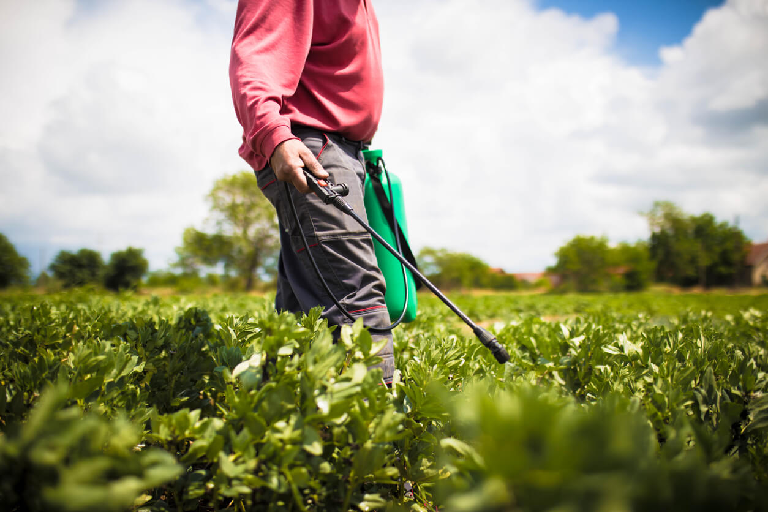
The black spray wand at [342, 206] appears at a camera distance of 1.156 meters.
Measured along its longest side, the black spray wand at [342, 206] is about 0.724 meters.
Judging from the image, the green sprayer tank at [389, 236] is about 0.557 meters long.
